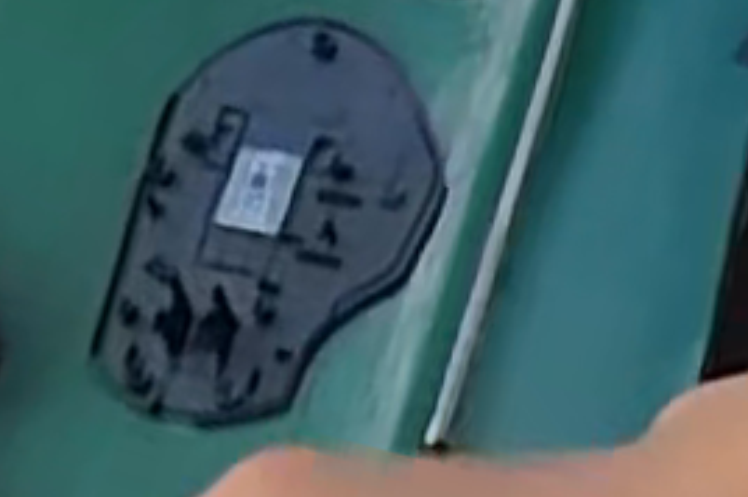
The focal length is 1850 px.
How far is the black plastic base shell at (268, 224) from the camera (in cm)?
45.5
